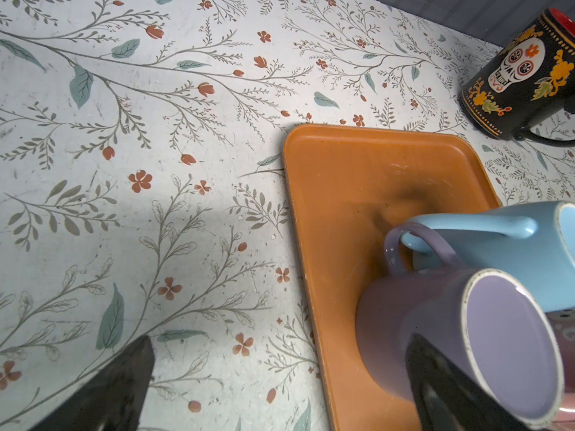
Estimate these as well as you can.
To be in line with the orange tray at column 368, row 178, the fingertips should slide 9.5 cm right.
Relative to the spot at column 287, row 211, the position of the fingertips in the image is lower.
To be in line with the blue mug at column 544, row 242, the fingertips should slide 17.0 cm right.
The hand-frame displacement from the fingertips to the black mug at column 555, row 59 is 31.0 cm right, 9.5 cm up and 25.5 cm forward.
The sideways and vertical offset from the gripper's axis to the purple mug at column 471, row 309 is 10.7 cm right and 2.4 cm down.
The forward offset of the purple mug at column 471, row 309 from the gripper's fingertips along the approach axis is 3.9 cm.
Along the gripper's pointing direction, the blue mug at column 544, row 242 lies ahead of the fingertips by 7.1 cm.
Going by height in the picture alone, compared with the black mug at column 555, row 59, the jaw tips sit lower.
